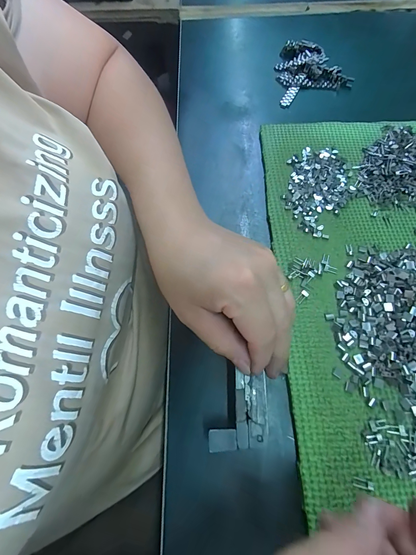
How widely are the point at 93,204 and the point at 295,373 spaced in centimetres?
19.0

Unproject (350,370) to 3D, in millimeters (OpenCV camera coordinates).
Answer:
(110, 68, 218)

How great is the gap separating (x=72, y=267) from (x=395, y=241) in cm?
27.0

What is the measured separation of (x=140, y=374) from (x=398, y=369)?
0.664 feet

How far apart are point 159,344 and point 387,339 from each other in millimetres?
190

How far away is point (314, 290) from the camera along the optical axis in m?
0.240

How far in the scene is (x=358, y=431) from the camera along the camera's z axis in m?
0.208

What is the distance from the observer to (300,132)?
11.69 inches

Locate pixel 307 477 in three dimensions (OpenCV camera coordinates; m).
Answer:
(0.068, 0.130, 0.203)

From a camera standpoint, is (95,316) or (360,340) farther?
(360,340)

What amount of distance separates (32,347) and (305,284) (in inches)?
7.82

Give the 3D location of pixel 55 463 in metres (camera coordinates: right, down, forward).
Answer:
(-0.079, 0.094, 0.166)

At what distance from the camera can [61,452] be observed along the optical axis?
0.551ft

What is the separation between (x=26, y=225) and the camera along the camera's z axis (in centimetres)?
15.5

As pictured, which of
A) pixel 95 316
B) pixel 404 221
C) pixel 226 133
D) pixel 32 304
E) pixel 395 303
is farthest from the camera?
pixel 226 133

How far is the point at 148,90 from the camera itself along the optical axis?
251 millimetres

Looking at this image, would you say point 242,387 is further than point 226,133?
No

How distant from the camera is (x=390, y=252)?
0.805 ft

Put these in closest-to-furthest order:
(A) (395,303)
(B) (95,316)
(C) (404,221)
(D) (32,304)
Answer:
(D) (32,304) < (B) (95,316) < (A) (395,303) < (C) (404,221)

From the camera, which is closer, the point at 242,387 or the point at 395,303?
the point at 242,387

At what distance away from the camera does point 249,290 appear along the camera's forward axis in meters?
0.151

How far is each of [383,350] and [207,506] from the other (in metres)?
0.169

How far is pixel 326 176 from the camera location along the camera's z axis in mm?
269
